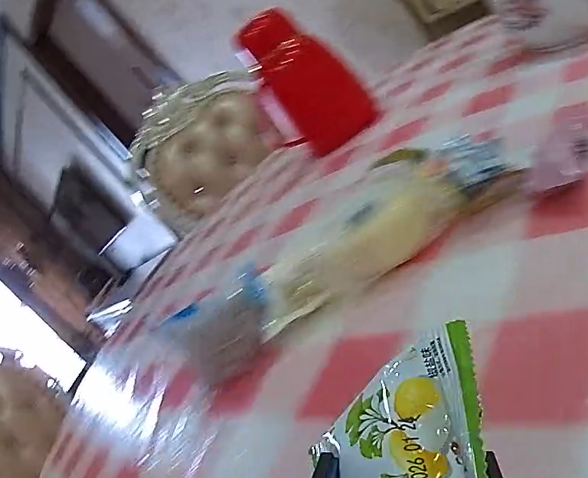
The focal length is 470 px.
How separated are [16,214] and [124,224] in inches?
93.43

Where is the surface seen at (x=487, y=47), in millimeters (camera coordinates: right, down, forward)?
(268, -304, 634)

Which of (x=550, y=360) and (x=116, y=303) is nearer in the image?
(x=550, y=360)

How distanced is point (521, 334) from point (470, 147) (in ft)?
0.429

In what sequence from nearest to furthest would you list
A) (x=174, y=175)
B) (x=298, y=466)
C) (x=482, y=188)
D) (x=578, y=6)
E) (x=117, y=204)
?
(x=298, y=466), (x=482, y=188), (x=578, y=6), (x=174, y=175), (x=117, y=204)

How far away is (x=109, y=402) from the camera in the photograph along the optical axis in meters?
0.562

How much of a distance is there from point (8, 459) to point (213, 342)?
1.109 m

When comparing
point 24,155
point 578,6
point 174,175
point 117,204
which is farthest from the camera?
point 24,155

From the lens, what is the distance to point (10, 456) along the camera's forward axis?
3.328 ft

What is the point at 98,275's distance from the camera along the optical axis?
5.159 meters

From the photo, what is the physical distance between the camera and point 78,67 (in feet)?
8.543

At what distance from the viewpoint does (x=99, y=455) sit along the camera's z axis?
45.4 cm

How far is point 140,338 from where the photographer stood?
669mm

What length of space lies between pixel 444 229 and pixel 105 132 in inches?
110.65

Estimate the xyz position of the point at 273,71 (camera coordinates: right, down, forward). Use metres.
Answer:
(-0.039, -0.244, 0.659)

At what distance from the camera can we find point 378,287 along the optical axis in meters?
0.296

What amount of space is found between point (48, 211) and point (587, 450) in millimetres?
5480

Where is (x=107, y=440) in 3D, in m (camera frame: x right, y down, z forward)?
(-0.218, 0.205, 0.462)

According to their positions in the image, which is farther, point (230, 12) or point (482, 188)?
point (230, 12)

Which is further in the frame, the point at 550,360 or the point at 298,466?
the point at 298,466

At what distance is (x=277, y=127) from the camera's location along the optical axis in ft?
2.335

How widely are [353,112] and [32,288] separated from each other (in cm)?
528.1

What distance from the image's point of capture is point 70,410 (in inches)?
28.55
